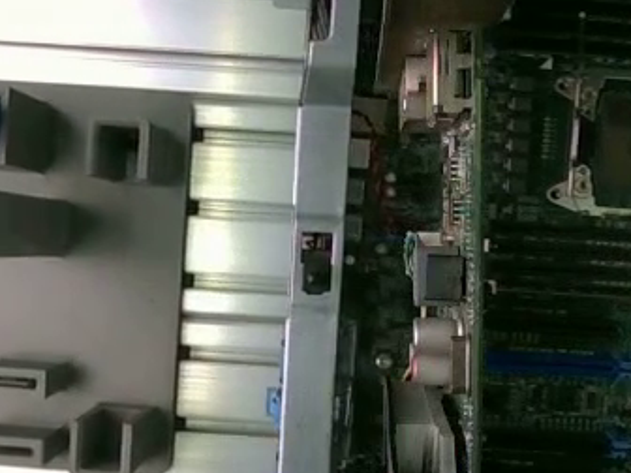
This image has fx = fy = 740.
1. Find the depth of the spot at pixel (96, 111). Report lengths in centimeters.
~41.3 centimeters
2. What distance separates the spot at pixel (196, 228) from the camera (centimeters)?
~41.2 centimeters
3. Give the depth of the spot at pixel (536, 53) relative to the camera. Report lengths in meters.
~0.376 meters
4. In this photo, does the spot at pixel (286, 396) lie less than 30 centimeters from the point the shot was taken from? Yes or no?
yes
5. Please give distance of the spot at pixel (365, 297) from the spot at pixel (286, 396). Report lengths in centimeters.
~15.4 centimeters
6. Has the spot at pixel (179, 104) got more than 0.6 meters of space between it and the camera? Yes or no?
no
